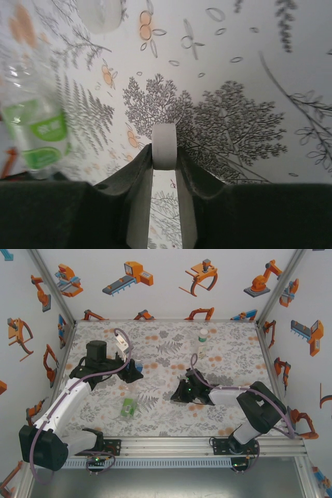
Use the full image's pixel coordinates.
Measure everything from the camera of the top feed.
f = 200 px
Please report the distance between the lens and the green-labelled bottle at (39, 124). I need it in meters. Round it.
Roughly 0.25 m.
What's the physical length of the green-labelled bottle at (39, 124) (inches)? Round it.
Roughly 8 in.
